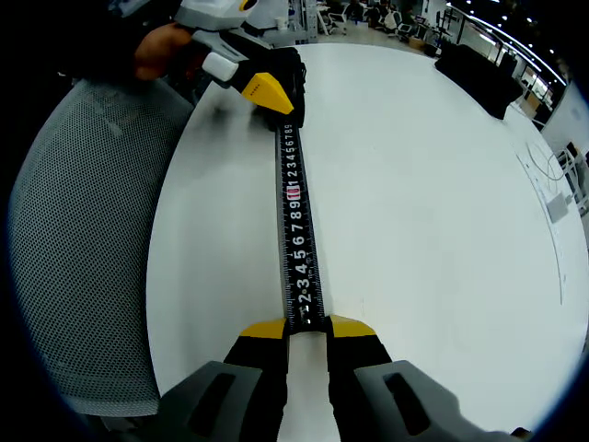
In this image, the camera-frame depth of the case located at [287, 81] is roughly 149 mm.
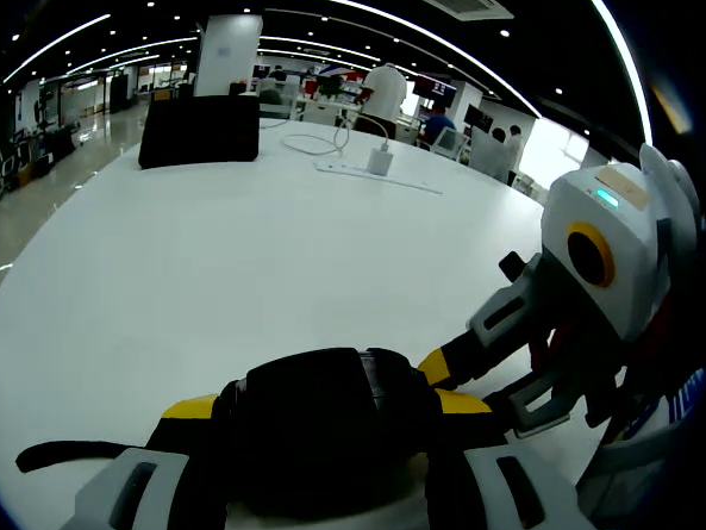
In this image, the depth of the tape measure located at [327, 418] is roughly 60 mm.
